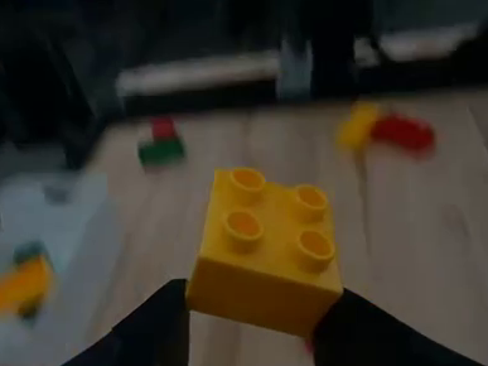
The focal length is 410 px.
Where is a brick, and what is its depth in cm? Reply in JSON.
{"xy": [267, 249], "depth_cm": 8.7}
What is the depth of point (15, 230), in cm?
47.3
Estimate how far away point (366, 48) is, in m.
0.641
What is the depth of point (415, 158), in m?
0.472
